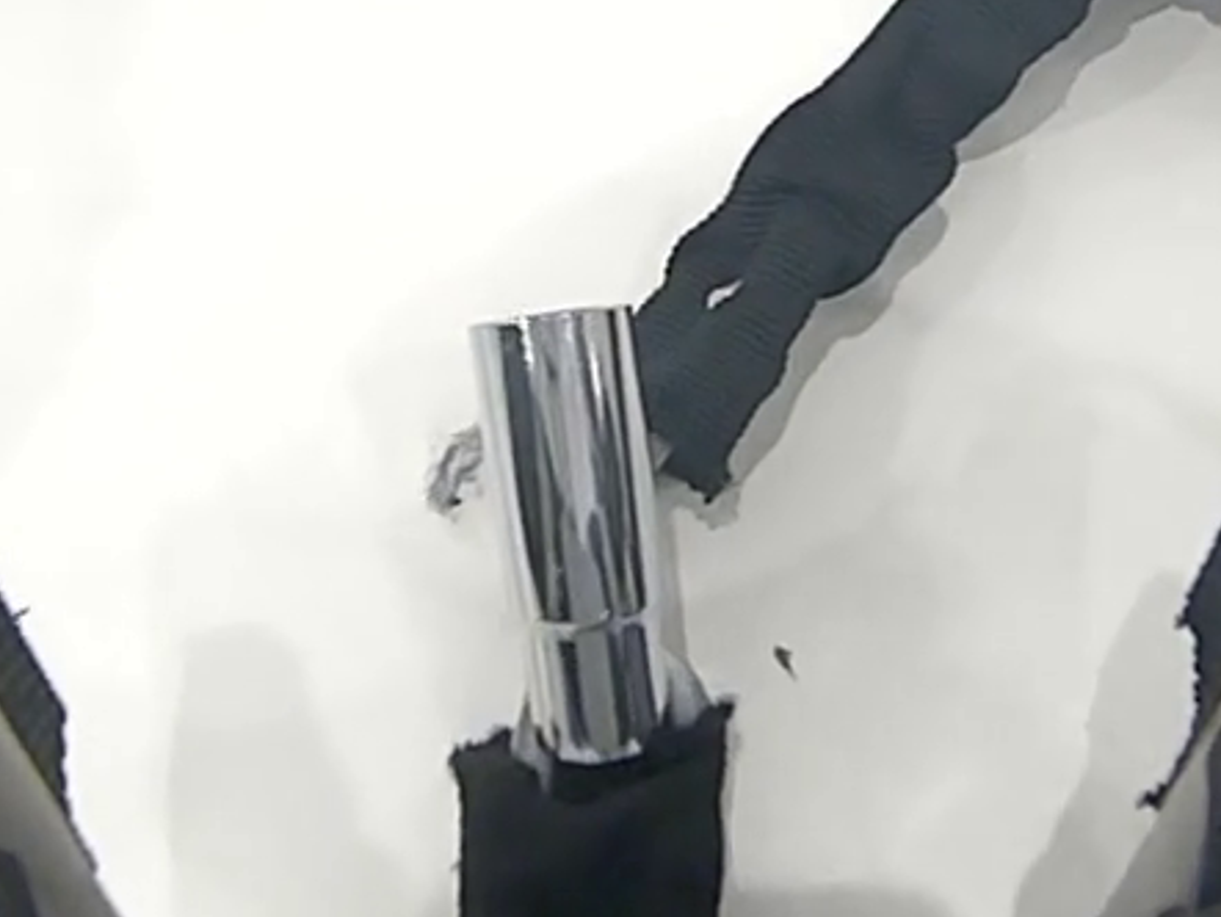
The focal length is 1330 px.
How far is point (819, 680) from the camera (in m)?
0.166
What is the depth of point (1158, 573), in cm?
16.4
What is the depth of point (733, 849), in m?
0.159
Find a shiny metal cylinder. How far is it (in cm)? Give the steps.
Position in the image: (556, 379)
Endpoints: (543, 316), (621, 757)
Size in the image = √((621 − 543)² + (757 − 316)²) = 448 px
Real size ≈ 4.8 cm
Depth = focal length × real size / size in the image = 1330 × 4.8 / 448 = 14.2 cm
